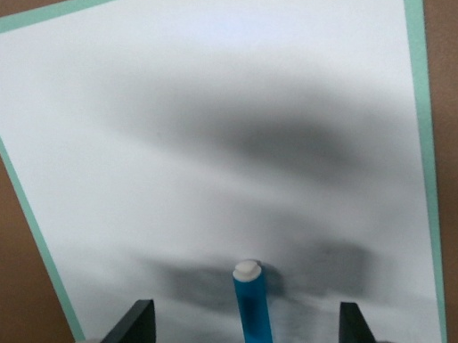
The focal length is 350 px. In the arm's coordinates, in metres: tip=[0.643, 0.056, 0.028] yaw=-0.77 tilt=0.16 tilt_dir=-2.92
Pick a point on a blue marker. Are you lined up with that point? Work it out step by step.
Blue marker: at (249, 290)
Spot straight below the gripper: (254, 296)
Offset right in the image ≈ -0.002 m
Offset up in the image ≈ 0.004 m
Image right, in the arm's axes = (cos(yaw), sin(yaw)) = (cos(-0.77), sin(-0.77)) = (0.718, -0.696)
Image up, in the arm's axes = (-sin(yaw), cos(yaw)) = (0.696, 0.718)
Move = offset right × image right + offset up × image up = -0.002 × (0.718, -0.696) + 0.004 × (0.696, 0.718) = (0.001, 0.004) m
Goal = tip + move = (0.643, 0.056) + (0.001, 0.004) = (0.644, 0.060) m
Length of the move = √(0.001² + 0.004²) = 0.004 m
Lined up (within 0.02 m)? 0.004 < 0.02, so yes
